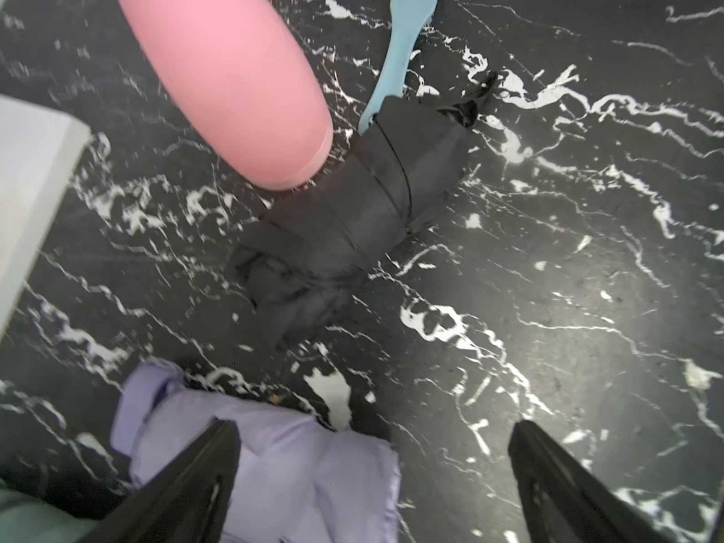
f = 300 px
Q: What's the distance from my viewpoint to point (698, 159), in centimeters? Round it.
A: 19
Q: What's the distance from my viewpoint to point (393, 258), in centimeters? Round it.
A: 21
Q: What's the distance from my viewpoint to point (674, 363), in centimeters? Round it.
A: 17
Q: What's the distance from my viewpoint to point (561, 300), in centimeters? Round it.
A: 19
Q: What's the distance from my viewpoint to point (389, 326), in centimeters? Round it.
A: 20
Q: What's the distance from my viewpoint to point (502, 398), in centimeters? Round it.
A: 19
